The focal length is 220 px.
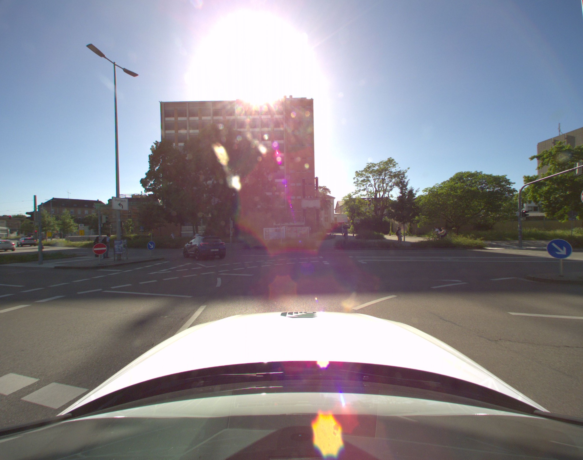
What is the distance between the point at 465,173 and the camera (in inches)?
1011

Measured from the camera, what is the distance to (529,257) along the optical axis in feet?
39.5

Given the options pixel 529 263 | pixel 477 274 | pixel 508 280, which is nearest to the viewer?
pixel 508 280

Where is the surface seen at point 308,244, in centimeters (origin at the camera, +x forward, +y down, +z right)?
(2168, 158, 131)

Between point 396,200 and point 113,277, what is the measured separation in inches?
853

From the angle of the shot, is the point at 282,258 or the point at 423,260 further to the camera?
the point at 282,258

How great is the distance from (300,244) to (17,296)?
1823cm

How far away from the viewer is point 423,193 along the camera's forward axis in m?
27.5

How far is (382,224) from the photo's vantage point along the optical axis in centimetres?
5079

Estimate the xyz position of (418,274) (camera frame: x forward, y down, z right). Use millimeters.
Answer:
(7779, 1619, 4365)

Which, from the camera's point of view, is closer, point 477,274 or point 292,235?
point 477,274

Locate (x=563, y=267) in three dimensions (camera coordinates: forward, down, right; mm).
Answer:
(8743, 1544, 10759)

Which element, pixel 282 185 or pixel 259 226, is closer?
pixel 259 226

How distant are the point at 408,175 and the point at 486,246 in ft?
29.0

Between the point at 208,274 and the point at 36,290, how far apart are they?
4.76 metres

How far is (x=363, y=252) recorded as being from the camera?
16993mm

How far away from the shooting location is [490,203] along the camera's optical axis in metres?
21.5

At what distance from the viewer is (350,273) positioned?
829 centimetres

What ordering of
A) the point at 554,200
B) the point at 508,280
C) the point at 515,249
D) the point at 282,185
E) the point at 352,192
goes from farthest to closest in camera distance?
the point at 282,185
the point at 352,192
the point at 554,200
the point at 515,249
the point at 508,280

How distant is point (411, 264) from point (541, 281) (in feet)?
13.7

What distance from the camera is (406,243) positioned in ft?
77.8

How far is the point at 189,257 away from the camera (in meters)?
15.4

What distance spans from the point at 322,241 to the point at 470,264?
769 inches
